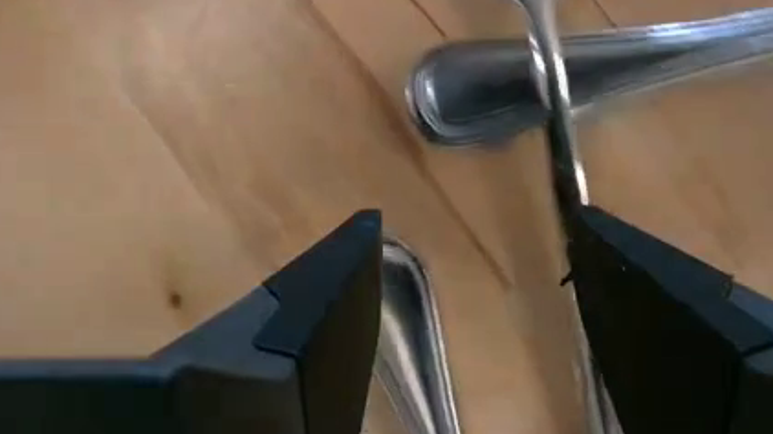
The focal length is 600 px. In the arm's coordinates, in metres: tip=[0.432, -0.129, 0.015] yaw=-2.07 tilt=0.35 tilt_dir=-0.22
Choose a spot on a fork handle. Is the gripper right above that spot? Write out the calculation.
Fork handle: pixel (559, 151)
Going straight down, the gripper lands at: (483, 216)
Error right in the picture ≈ 0.016 m
Error up in the picture ≈ 0.014 m
Picture right, in the arm's axes = (cos(yaw), sin(yaw)) = (cos(-2.07), sin(-2.07)) = (-0.479, -0.878)
Picture up, in the arm's axes = (-sin(yaw), cos(yaw)) = (0.878, -0.479)
Move = error right × picture right + error up × picture up = 0.016 × (-0.479, -0.878) + 0.014 × (0.878, -0.479) = (0.005, -0.021) m
Goal = tip + move = (0.432, -0.129) + (0.005, -0.021) = (0.437, -0.150) m
Length of the move = √(0.005² + (-0.021)²) = 0.022 m
Lined up (within 0.02 m)? 0.022 ≥ 0.02, so no
